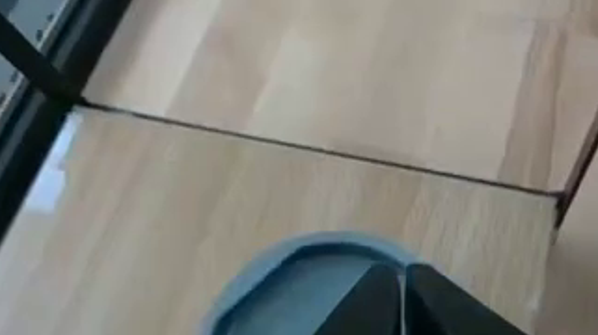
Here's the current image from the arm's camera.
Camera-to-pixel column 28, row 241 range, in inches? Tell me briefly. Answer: Maybe 9.3 inches.
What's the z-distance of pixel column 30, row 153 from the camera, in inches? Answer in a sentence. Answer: The depth is 11.7 inches.
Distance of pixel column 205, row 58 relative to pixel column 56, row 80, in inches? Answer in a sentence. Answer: The distance is about 2.8 inches.
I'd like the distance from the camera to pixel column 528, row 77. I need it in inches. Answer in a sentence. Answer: That's 10.4 inches.
